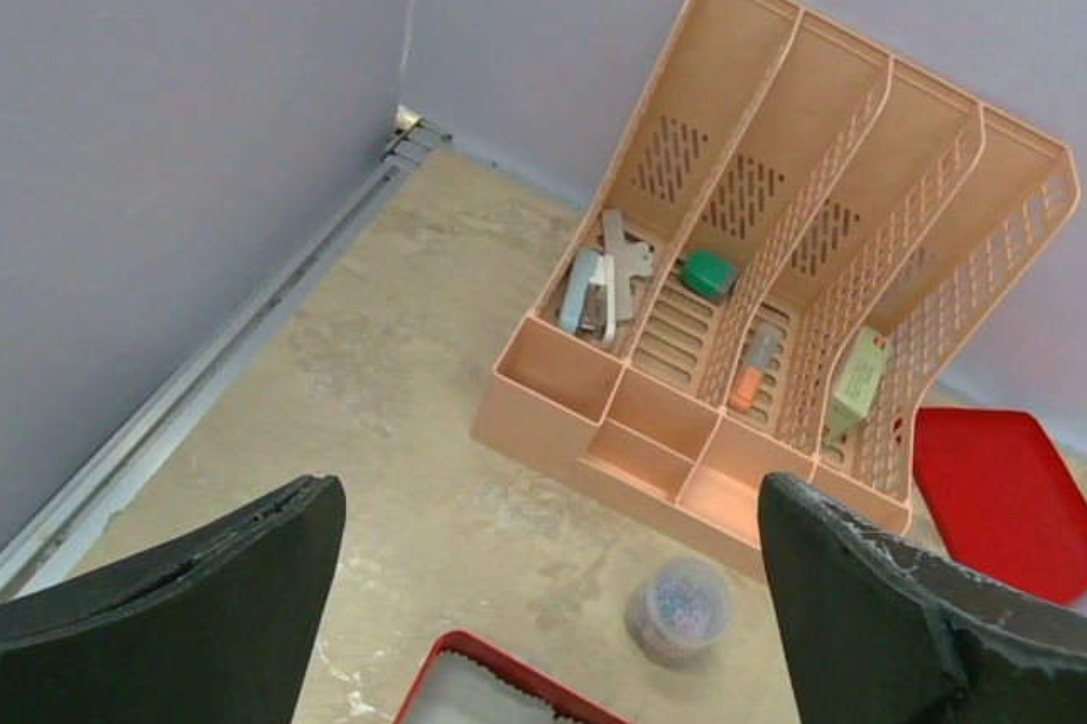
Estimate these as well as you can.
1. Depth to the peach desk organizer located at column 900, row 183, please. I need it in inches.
around 25 in
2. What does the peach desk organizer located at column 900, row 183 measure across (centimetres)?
around 37 cm
